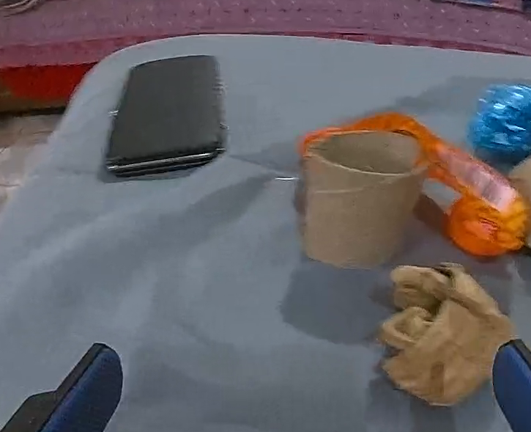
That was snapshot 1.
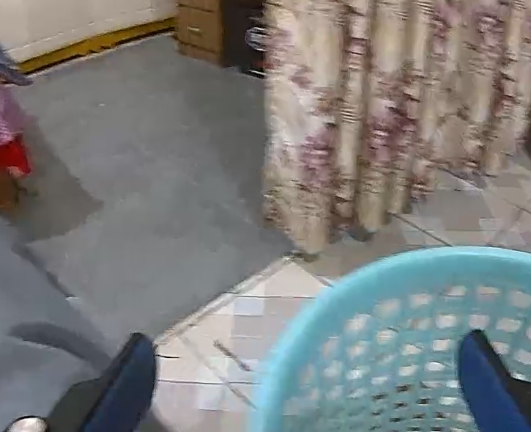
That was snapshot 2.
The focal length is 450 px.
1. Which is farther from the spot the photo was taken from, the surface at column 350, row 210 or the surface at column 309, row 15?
surface at column 350, row 210
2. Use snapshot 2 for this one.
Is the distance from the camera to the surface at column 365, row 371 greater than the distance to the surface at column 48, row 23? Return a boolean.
false
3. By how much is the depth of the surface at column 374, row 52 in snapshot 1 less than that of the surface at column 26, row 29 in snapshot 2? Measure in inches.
65.1
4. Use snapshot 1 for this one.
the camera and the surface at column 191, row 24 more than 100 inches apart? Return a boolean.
false
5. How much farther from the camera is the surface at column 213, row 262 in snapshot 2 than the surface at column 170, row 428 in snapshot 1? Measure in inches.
33.6
